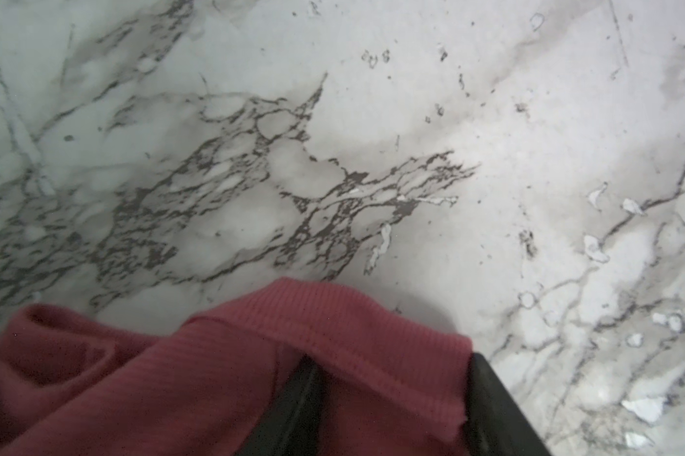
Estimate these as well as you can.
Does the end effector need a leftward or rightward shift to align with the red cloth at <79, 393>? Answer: left
